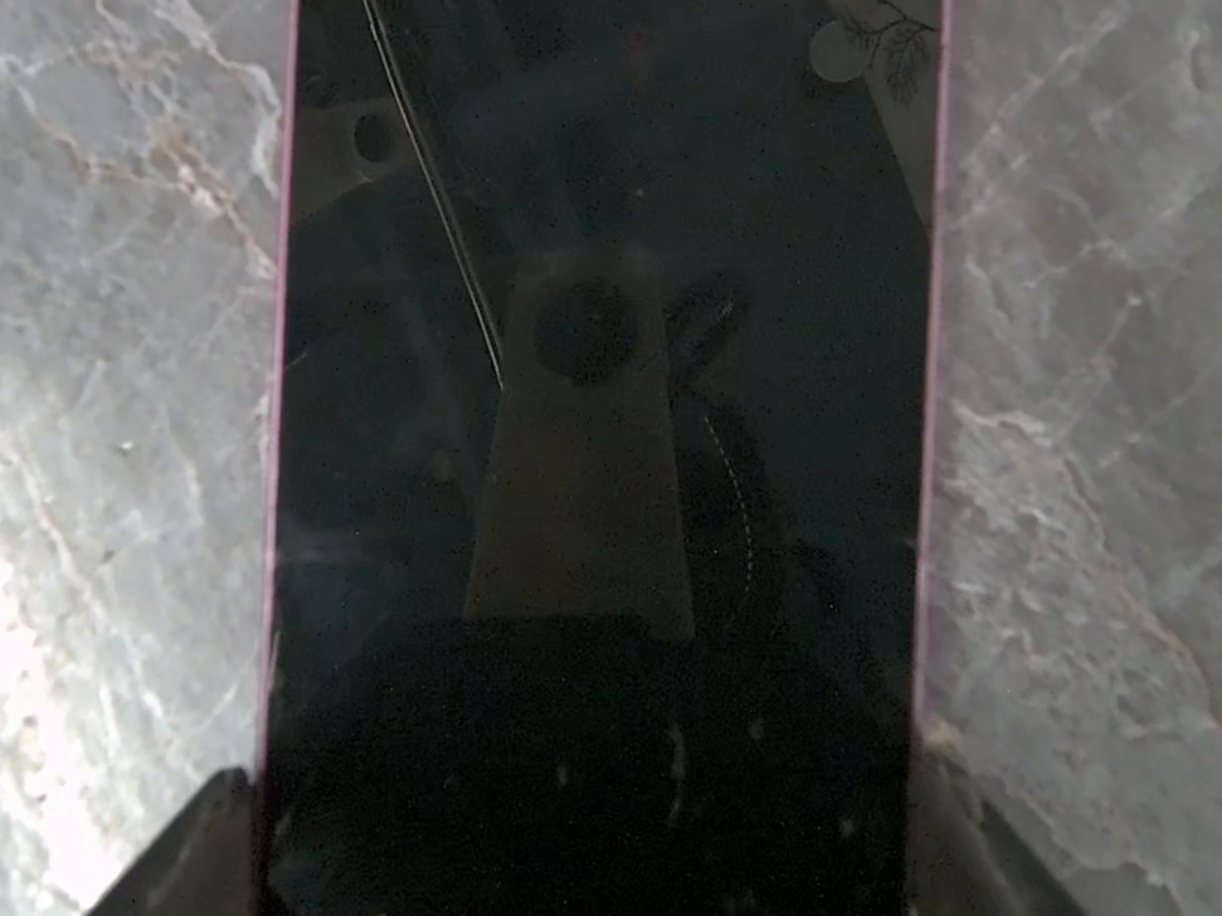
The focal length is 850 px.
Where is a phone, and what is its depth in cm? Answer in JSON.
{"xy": [616, 267], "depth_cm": 9.7}
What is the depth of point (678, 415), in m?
0.097
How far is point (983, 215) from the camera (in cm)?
10.3
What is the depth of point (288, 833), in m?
0.096
